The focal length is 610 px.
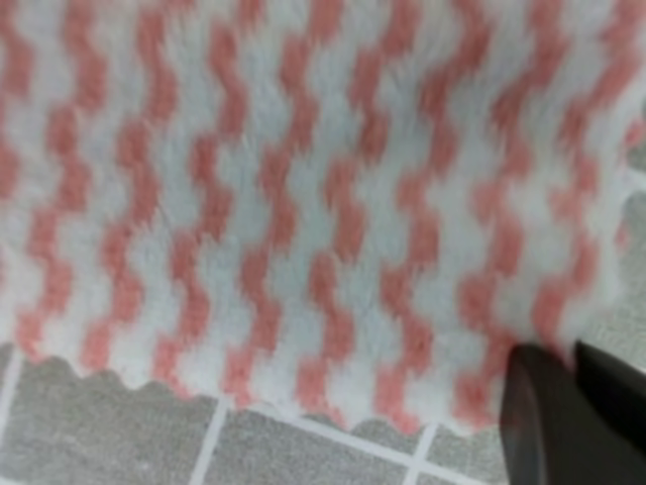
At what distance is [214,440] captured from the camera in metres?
0.15

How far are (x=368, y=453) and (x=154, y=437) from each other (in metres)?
0.05

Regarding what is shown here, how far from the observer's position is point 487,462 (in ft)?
0.50

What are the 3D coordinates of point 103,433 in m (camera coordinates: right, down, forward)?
(-0.051, 0.042, 0.150)

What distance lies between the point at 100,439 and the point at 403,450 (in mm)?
74

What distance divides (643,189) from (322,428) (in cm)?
9.2

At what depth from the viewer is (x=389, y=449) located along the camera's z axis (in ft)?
0.49

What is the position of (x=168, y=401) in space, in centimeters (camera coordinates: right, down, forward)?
(-3.5, 3.4, 14.8)

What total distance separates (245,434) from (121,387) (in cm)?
3.2

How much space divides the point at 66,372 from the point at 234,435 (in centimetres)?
4.3

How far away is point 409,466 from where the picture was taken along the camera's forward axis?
0.15 m

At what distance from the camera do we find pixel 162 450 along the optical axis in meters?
0.15

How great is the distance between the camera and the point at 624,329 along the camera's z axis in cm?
14.5

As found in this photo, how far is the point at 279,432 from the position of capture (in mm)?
150

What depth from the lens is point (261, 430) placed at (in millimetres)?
150

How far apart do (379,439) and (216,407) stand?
0.132ft

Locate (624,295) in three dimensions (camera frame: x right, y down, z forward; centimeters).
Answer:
(7.2, 0.8, 14.3)

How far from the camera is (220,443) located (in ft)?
0.49
